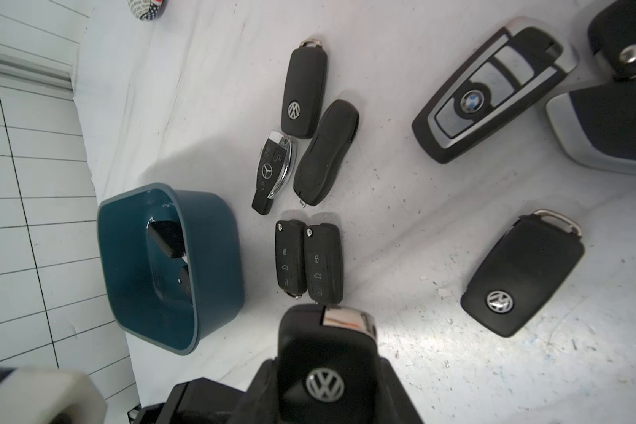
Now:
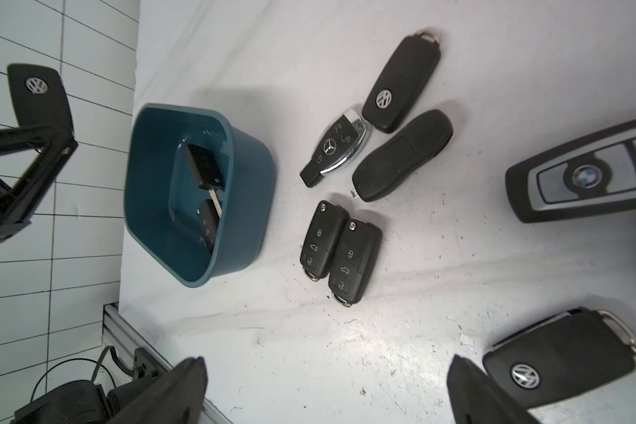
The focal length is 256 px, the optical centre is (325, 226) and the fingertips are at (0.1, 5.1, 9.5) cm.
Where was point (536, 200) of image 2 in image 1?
[442, 139]
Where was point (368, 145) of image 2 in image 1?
[298, 155]
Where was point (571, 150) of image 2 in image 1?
[451, 85]
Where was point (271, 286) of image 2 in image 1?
[265, 322]
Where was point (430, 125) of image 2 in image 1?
[336, 115]
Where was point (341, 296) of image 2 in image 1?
[324, 302]
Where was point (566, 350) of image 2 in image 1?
[521, 260]
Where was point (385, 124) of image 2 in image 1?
[304, 131]
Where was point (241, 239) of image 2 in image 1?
[219, 289]
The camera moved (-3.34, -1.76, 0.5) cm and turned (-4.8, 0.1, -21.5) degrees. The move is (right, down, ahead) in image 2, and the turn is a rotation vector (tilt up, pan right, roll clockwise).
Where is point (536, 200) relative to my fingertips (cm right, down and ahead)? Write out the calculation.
In image 1: (442, 139)
Lens distortion: small
With the camera's turn undone = (442, 139) rotated by (4.8, -0.1, 21.5) degrees = (473, 166)
Parallax in x = 473 - 536 = -63 px
Pixels from centre = 473 - 325 = 148 px
Depth = (focal length * move right - pixels from centre * move ahead) / parallax = (256 * (-3.34) - 148 * 0.5) / (-63) = (-855.04 - 74) / (-63) = -929.04 / (-63) = 14.7 cm
Right of the camera = (x - centre x) * depth / focal length = (536 - 325) * 14.7 / 256 = 12.1 cm
Down from the camera = (y - centre y) * depth / focal length = (200 - 226) * 14.7 / 256 = -1.5 cm
Offset = (right, down, depth) - fingertips = (12.1, -1.5, 14.7) - (0.1, 5.1, 9.5) = (12.0, -6.6, 5.2) cm
Would closing now pinch that exact spot? no
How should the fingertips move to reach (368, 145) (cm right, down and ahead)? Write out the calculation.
In image 1: (298, 155)
Lens distortion: small
With the camera's turn undone = (298, 155) rotated by (4.8, -0.1, 21.5) degrees = (330, 127)
Parallax in x = 330 - 368 = -38 px
Pixels from centre = 330 - 325 = 5 px
Depth = (focal length * move right - pixels from centre * move ahead) / parallax = (256 * (-3.34) - 5 * 0.5) / (-38) = (-855.04 - 2.5) / (-38) = -857.54 / (-38) = 22.6 cm
Right of the camera: about 3.7 cm
Down from the camera: about -6.7 cm
Offset = (right, down, depth) - fingertips = (3.7, -6.7, 22.6) - (0.1, 5.1, 9.5) = (3.6, -11.8, 13.1) cm
Would closing now pinch that exact spot? no
